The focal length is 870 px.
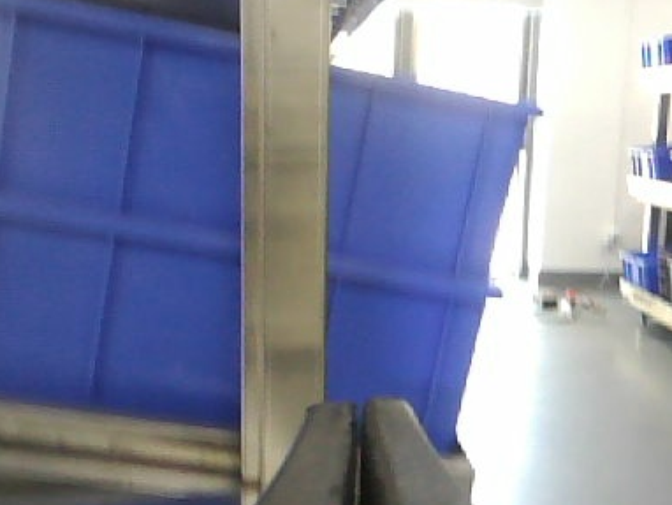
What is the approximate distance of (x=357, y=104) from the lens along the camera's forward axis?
2.324 feet

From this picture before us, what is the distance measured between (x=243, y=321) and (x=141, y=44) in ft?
0.79

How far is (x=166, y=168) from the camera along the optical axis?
72.6 cm

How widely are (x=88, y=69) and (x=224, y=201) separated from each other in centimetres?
15.0

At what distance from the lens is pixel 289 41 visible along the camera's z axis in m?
0.62

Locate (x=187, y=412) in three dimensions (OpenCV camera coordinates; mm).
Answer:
(-127, 138, 757)

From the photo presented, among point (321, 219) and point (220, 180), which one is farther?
point (220, 180)

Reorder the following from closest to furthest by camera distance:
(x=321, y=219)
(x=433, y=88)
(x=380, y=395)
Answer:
(x=321, y=219) → (x=433, y=88) → (x=380, y=395)

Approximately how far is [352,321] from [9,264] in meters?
0.29

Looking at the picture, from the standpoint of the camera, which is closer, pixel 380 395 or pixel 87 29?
pixel 87 29

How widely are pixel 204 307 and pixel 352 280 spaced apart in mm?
126

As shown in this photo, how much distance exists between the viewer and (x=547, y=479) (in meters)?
2.55

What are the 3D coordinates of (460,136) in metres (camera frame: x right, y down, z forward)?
(0.105, -0.097, 0.730)

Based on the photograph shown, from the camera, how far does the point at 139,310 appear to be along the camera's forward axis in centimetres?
74.2

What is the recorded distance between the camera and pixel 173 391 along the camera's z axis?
0.75m

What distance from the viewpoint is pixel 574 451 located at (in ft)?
9.04

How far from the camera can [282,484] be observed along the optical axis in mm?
92

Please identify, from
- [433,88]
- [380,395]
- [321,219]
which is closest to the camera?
[321,219]

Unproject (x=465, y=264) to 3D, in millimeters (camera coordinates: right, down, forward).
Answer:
(112, 11, 750)

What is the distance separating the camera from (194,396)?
2.476 ft

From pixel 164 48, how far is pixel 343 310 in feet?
0.86

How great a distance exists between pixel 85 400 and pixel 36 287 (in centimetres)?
10.4

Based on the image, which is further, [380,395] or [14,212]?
[380,395]
